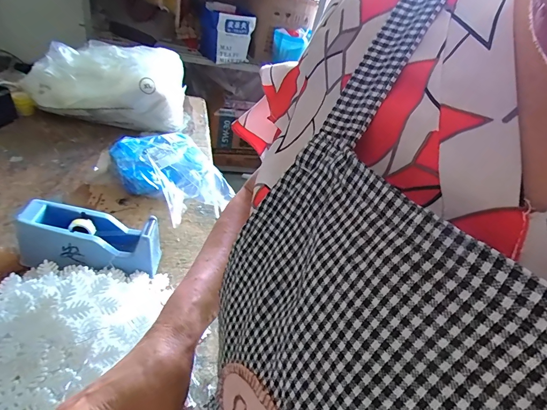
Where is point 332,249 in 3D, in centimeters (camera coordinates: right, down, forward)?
(2.4, 1.8, 13.4)

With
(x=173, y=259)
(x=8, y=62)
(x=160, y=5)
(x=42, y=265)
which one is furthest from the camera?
(x=8, y=62)

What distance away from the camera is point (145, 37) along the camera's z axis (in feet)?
5.846

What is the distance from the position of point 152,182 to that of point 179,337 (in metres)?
0.511

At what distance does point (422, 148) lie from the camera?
0.445ft

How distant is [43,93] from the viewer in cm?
84.9

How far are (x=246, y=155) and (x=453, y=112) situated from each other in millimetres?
2165

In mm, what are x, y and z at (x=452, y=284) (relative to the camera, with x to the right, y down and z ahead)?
(52, 23, 98)

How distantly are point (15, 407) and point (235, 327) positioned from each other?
1.273ft

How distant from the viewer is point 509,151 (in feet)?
0.384

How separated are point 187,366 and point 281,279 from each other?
0.125m

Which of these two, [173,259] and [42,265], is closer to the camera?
[42,265]

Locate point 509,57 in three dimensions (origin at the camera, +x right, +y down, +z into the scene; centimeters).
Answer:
(8.9, -5.6, 12.6)

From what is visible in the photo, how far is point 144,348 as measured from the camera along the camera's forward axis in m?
0.231

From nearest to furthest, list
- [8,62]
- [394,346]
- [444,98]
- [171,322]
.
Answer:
1. [394,346]
2. [444,98]
3. [171,322]
4. [8,62]

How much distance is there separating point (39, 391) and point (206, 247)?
0.923ft

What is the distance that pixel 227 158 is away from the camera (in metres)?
2.150

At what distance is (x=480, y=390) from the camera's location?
0.089 metres

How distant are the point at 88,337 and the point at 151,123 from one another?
65.5cm

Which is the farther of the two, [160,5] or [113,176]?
[160,5]

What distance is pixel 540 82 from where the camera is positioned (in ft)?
0.390

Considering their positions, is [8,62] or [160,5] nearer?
[160,5]

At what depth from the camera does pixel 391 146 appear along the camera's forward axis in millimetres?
148
